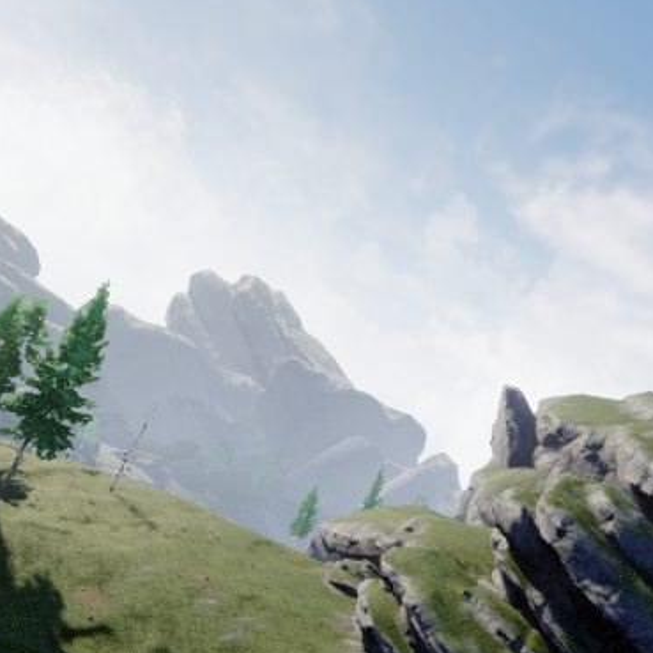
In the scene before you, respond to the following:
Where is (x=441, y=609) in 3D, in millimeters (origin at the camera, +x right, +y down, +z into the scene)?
(7384, 18171, 33572)

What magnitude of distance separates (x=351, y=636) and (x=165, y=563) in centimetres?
1359

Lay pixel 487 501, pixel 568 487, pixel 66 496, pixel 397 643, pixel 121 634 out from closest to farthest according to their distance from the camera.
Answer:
pixel 121 634
pixel 397 643
pixel 568 487
pixel 66 496
pixel 487 501

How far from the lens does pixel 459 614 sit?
3337 cm

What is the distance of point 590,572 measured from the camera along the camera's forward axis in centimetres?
3006

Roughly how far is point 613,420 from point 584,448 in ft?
22.3

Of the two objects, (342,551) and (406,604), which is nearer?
(406,604)

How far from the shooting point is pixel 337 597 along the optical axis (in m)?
43.0

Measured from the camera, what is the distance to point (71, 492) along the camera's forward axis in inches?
1921

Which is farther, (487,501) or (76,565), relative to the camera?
(487,501)

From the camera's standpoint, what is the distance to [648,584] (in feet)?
95.3

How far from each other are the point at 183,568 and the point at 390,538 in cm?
1802

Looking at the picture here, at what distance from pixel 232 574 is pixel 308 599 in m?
5.83

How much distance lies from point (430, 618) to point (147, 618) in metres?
16.5

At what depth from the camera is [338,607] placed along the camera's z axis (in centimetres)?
4068

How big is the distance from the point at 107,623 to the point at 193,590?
6.90 meters

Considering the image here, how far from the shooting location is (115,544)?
1585 inches

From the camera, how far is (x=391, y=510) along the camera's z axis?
58.2m

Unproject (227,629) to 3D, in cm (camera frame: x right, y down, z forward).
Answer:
(-577, 1860, 3383)

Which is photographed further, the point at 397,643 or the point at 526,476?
the point at 526,476

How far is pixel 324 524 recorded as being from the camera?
6133 cm

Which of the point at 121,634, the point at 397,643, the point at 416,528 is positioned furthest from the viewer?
the point at 416,528

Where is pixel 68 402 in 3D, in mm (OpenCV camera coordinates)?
(-14948, 4952, 35995)
